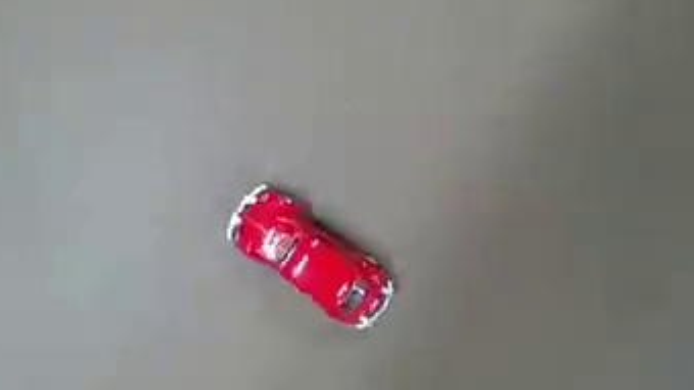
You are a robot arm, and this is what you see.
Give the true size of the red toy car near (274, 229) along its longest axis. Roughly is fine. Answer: Somewhere around 0.12 m.
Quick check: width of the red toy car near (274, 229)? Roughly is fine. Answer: Looks like 0.04 m.
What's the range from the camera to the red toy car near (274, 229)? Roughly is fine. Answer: 0.51 m, roughly.
